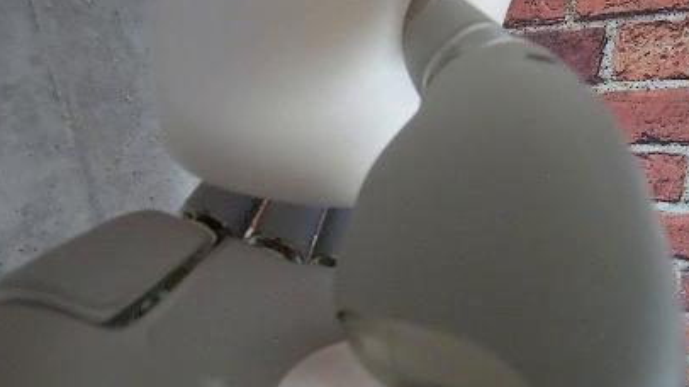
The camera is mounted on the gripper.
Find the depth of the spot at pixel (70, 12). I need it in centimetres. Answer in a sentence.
The spot at pixel (70, 12) lies at roughly 48.8 cm from the camera.
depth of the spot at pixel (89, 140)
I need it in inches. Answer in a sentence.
Along the camera's viewing axis, the spot at pixel (89, 140) is 20.4 in out.
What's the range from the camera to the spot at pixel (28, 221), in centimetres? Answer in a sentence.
The spot at pixel (28, 221) is at a depth of 45.8 cm.
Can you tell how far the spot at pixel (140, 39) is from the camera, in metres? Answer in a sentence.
The range from the camera to the spot at pixel (140, 39) is 0.580 m.
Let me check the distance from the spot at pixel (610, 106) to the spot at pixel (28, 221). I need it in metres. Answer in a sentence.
The vector from the spot at pixel (610, 106) to the spot at pixel (28, 221) has a length of 0.685 m.
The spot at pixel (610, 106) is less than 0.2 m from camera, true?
No.
